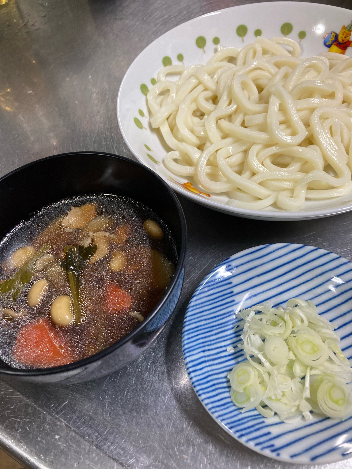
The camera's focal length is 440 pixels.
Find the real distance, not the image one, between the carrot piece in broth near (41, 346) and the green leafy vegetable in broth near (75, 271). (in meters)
It's about 0.048 m.
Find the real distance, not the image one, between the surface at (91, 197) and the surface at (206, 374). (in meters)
It's about 0.139 m.
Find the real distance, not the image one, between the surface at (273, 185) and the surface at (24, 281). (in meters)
It's about 0.186 m.
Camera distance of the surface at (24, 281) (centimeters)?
Looks like 26.0 cm.
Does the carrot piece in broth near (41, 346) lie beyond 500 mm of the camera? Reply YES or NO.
NO.
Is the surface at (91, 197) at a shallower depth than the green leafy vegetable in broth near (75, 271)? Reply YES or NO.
NO.
